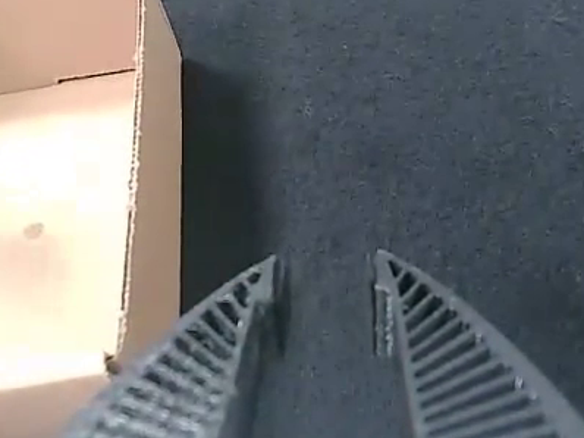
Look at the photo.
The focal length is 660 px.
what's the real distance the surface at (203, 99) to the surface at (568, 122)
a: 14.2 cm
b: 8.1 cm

a

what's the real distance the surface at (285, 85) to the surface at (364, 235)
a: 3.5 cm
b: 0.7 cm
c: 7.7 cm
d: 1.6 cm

c

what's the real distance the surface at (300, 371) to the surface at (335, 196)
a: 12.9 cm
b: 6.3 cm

b

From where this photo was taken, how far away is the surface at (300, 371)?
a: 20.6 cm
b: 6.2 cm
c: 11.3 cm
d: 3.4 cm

a

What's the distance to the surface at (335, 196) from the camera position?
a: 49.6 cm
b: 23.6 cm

b

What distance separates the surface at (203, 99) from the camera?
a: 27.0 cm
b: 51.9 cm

a

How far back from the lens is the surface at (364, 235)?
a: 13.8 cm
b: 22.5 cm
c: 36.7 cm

b

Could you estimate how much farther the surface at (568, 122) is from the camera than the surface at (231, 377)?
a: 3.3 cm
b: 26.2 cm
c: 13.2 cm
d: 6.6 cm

c

